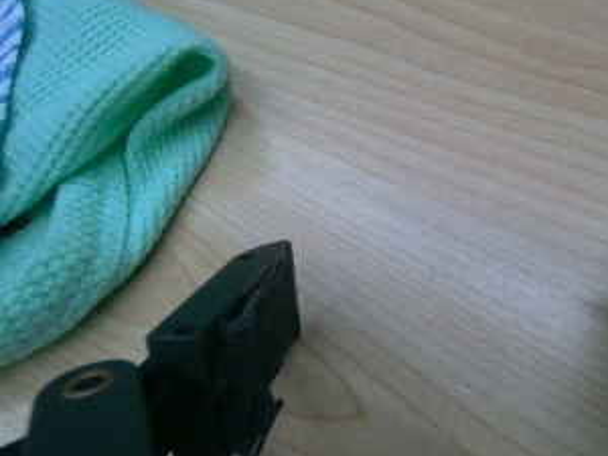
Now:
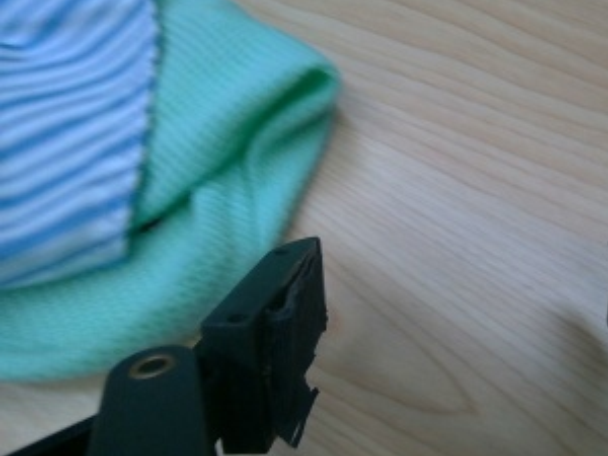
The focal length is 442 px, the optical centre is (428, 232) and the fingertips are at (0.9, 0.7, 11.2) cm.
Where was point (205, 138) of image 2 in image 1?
[68, 129]
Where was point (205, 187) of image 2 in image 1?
[71, 183]
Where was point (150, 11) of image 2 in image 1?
out of view
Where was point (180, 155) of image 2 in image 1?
[38, 148]
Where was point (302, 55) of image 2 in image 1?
[182, 38]
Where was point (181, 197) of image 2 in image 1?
[45, 195]
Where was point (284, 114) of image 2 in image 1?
[166, 102]
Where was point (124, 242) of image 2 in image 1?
out of view
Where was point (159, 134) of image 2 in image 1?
[16, 126]
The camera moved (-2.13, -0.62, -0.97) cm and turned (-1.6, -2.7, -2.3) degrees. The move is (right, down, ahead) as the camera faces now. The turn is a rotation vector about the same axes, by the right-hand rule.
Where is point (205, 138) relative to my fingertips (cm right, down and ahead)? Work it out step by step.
In image 1: (68, 129)
Lens distortion: small
Without the rotation = (68, 129) rotated by (1.6, 2.7, 2.3) degrees = (103, 106)
Parallax in x = 103 − 205 = -102 px
Pixels from centre = 103 − 428 = -325 px
Depth = (focal length × move right − pixels from centre × move ahead) ÷ parallax = (442 × (-2.13) − (-325) × (-0.97)) ÷ (-102) = (-941.46 − 315.25) ÷ (-102) = -1256.71 ÷ (-102) = 12.3 cm
Right of the camera = (x − centre x) × depth ÷ focal length = (205 − 428) × 12.3 ÷ 442 = -6.2 cm
Down from the camera = (y − centre y) × depth ÷ focal length = (138 − 232) × 12.3 ÷ 442 = -2.6 cm
Offset = (right, down, depth) − fingertips = (-6.2, -2.6, 12.3) − (0.9, 0.7, 11.2) = (-7.1, -3.3, 1.1) cm
Between the fingers? no
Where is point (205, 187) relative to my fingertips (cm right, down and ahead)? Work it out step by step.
In image 1: (71, 183)
Lens distortion: small
Without the rotation = (71, 183) rotated by (1.6, 2.7, 2.3) degrees = (105, 159)
Parallax in x = 105 − 205 = -100 px
Pixels from centre = 105 − 428 = -323 px
Depth = (focal length × move right − pixels from centre × move ahead) ÷ parallax = (442 × (-2.13) − (-323) × (-0.97)) ÷ (-100) = (-941.46 − 313.31) ÷ (-100) = -1254.77 ÷ (-100) = 12.5 cm
Right of the camera = (x − centre x) × depth ÷ focal length = (205 − 428) × 12.5 ÷ 442 = -6.3 cm
Down from the camera = (y − centre y) × depth ÷ focal length = (187 − 232) × 12.5 ÷ 442 = -1.3 cm
Offset = (right, down, depth) − fingertips = (-6.3, -1.3, 12.5) − (0.9, 0.7, 11.2) = (-7.2, -2.0, 1.3) cm
Between the fingers? no
